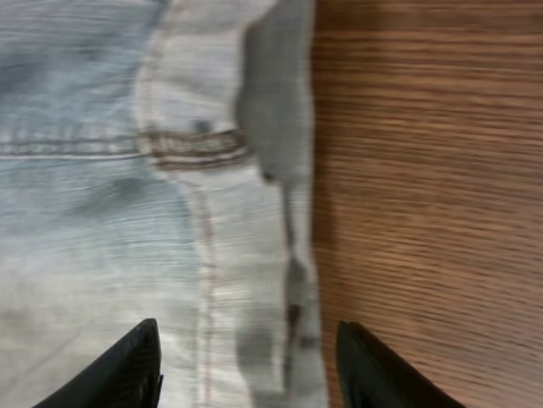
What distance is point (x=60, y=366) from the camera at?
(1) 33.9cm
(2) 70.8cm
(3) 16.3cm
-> (3) 16.3cm
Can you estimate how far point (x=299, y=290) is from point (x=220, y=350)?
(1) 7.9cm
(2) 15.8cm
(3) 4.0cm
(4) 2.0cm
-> (3) 4.0cm
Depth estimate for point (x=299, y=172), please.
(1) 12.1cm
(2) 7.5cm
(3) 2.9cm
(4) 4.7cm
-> (1) 12.1cm
